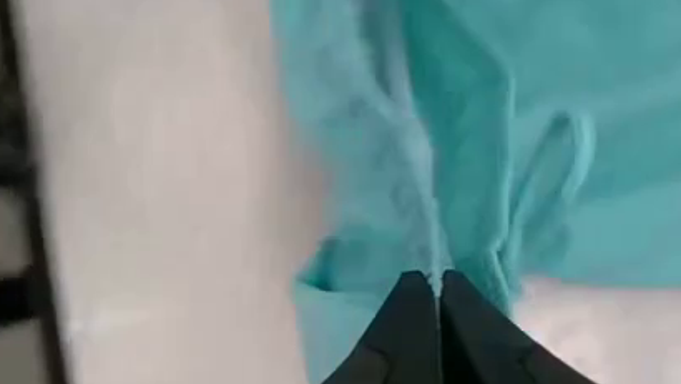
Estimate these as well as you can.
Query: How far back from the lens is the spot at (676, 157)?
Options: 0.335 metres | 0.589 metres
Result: 0.335 metres
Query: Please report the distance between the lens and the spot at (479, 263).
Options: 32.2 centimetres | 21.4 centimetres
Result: 32.2 centimetres
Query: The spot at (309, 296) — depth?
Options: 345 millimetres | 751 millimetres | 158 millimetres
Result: 345 millimetres
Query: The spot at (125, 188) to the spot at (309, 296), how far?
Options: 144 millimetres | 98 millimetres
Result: 144 millimetres
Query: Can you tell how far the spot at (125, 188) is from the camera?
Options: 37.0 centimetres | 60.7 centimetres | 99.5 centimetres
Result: 37.0 centimetres
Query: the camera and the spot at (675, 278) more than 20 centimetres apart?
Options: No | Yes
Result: Yes
